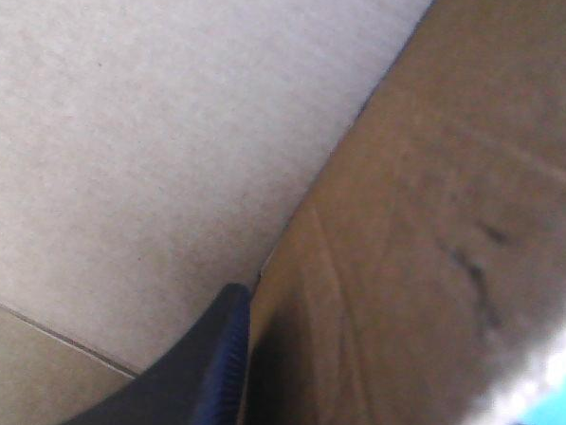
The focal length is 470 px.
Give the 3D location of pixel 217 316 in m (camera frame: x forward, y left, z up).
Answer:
(0.100, 0.014, -0.022)

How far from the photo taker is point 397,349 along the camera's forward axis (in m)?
0.078

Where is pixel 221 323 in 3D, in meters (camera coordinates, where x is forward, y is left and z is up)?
(0.097, 0.013, -0.023)

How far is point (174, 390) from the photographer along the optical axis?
0.243ft

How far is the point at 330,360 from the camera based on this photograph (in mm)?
93

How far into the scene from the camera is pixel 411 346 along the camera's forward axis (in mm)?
75

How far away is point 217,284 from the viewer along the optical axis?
0.178m

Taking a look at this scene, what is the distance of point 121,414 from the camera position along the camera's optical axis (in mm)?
67

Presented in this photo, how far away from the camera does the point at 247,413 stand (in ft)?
0.381

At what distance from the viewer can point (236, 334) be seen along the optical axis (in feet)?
0.325

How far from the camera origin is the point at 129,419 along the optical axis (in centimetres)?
6.6

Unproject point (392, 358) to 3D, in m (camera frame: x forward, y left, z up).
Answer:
(0.078, -0.018, -0.024)
